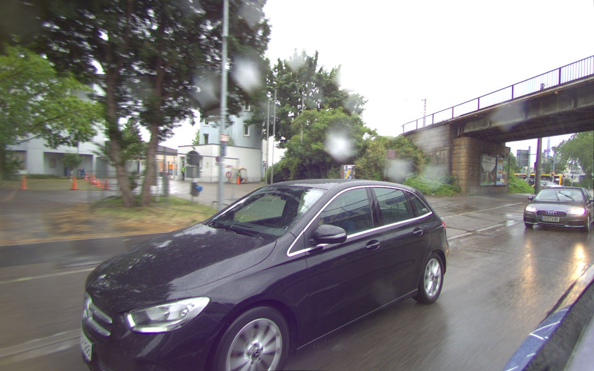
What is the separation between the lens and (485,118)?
23.7 m

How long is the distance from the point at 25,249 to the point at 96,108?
5298 mm

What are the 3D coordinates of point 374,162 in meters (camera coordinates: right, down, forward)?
(5.01, -1.14, 18.84)

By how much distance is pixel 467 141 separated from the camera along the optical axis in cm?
2481

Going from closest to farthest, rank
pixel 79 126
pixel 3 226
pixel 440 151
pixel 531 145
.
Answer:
pixel 3 226, pixel 79 126, pixel 440 151, pixel 531 145

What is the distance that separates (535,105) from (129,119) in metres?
22.7

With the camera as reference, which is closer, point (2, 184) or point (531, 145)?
point (2, 184)

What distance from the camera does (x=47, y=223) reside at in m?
7.30

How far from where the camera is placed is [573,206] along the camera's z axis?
31.9 feet

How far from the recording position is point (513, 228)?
10.2 m

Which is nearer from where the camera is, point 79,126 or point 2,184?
point 2,184

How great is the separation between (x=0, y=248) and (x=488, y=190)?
104 feet

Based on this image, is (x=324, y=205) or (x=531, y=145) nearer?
(x=324, y=205)

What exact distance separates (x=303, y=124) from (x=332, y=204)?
17.4 m

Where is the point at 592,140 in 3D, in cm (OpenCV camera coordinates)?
(7048, -932, 7215)

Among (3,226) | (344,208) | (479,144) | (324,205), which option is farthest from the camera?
(479,144)

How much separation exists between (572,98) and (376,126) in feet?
35.8

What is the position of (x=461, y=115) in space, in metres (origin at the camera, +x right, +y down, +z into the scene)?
(13.53, -5.12, 24.72)

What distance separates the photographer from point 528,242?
7784 millimetres

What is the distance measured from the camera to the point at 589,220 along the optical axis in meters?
9.50

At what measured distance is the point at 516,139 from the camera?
1206 inches

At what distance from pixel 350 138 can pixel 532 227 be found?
10.4 m

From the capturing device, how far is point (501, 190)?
1173 inches
